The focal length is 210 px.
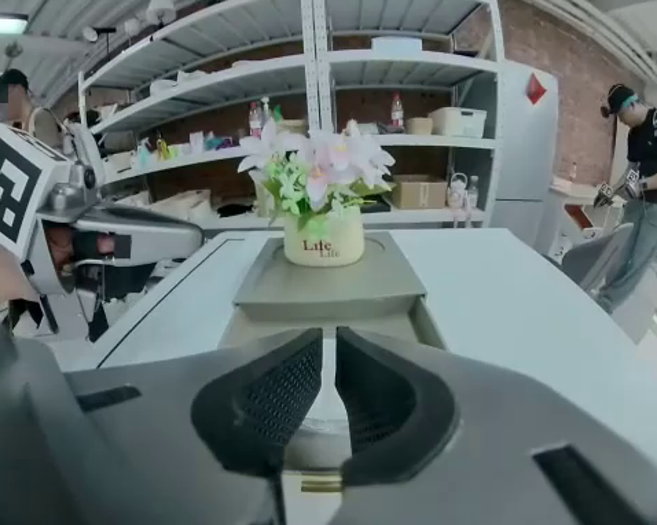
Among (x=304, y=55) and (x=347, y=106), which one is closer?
(x=304, y=55)

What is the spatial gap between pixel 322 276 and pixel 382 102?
157.4 cm

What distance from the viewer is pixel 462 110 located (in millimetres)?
757

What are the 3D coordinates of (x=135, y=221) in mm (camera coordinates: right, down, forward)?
(-144, -25, 120)

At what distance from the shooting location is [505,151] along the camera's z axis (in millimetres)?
871

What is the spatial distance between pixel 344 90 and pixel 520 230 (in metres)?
1.614

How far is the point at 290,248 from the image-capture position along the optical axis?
29.9 cm

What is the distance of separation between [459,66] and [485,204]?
0.770 metres

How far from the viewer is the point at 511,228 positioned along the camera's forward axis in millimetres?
1126

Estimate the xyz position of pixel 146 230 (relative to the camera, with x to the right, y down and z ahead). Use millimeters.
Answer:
(-132, -19, 122)

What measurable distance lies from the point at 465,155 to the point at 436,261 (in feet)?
4.210

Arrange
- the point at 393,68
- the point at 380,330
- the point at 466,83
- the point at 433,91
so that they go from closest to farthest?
the point at 380,330, the point at 393,68, the point at 466,83, the point at 433,91

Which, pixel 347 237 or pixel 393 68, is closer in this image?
pixel 347 237

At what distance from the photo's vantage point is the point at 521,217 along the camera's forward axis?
3.524 ft

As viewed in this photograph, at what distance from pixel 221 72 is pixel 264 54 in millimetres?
702

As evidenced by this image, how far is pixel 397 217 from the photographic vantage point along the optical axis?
109.0 centimetres

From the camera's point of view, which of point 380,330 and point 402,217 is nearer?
point 380,330

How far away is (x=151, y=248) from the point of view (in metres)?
0.129

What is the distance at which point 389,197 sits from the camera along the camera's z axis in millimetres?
1267

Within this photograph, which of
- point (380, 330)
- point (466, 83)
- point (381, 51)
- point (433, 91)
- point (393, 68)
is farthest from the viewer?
point (433, 91)

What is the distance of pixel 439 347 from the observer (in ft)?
0.644

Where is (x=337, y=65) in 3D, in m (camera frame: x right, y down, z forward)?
(0.045, -0.960, 0.748)

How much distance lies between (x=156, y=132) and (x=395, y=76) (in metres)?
2.150
